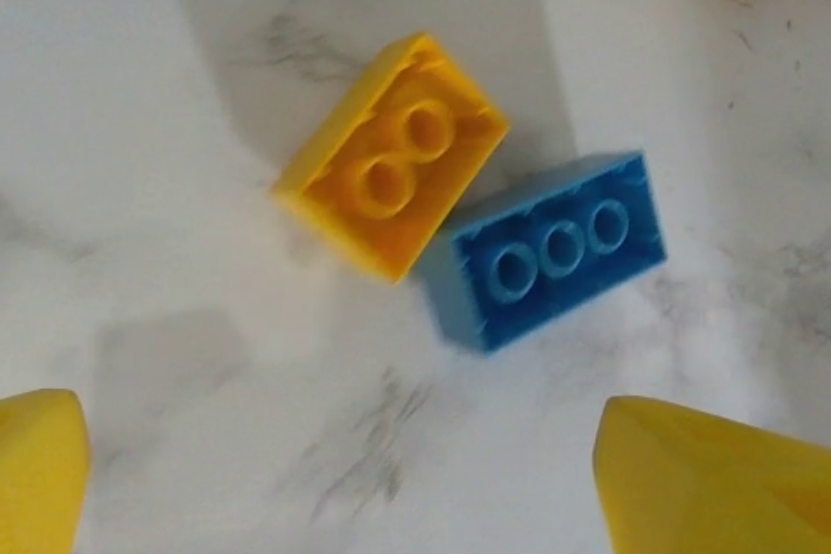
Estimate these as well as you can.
Question: In a horizontally mirrored copy of this shot, the smaller blue brick at x=526, y=254 sits on which side of the slanted yellow lego at x=397, y=152, right or left?
Answer: left

Question: Suppose the slanted yellow lego at x=397, y=152 gets carried past the smaller blue brick at x=526, y=254 to its far side. Would it go right or left across the image?
Answer: right

